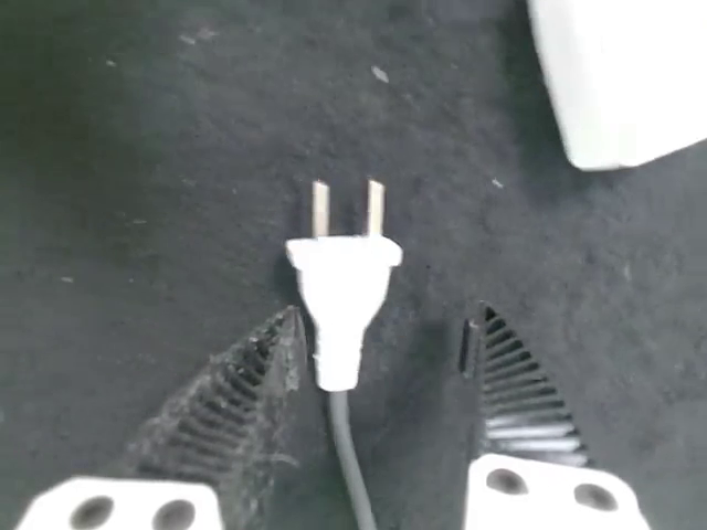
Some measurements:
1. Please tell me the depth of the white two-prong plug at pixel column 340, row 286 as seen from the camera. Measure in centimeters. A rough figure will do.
Maybe 12 centimeters.
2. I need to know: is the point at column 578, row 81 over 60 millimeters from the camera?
Yes
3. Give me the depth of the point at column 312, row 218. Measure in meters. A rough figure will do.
Looks like 0.12 meters.
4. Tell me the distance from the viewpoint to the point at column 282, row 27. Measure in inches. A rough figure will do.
5 inches, roughly.
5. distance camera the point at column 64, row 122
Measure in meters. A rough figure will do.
Around 0.11 meters.
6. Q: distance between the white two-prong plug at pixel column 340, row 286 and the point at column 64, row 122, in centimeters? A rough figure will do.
My estimate is 7 centimeters.
